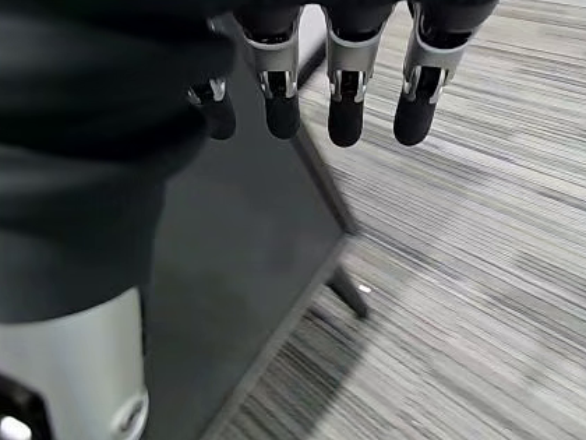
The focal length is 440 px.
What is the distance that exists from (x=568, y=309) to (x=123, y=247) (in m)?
0.64

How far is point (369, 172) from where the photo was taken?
0.82m

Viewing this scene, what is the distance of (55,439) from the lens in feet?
0.26

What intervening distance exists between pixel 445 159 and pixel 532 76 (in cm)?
22.6

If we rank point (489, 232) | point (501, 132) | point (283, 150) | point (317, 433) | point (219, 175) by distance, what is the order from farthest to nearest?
point (501, 132)
point (489, 232)
point (317, 433)
point (283, 150)
point (219, 175)

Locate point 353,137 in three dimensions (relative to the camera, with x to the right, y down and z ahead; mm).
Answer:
(26, -36, 191)

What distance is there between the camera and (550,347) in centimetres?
55.2

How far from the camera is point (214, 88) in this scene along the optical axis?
0.424 feet

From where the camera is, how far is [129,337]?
83 millimetres

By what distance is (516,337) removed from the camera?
573mm

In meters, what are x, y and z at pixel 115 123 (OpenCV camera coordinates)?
(-0.026, -0.014, 0.066)

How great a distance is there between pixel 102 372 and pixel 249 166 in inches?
10.24

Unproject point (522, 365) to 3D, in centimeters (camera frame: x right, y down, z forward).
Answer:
(29.7, 18.8, 55.3)

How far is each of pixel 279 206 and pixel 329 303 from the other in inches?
14.68

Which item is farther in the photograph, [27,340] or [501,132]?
[501,132]

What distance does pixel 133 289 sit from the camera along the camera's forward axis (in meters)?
0.08

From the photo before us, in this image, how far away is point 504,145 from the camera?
74.0 cm

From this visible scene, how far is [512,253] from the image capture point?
25.02 inches

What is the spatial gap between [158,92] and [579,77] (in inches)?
34.96

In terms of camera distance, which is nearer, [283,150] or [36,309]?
[36,309]

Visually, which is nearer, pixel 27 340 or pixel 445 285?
pixel 27 340

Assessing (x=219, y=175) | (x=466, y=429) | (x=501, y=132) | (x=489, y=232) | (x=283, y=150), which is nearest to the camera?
(x=219, y=175)
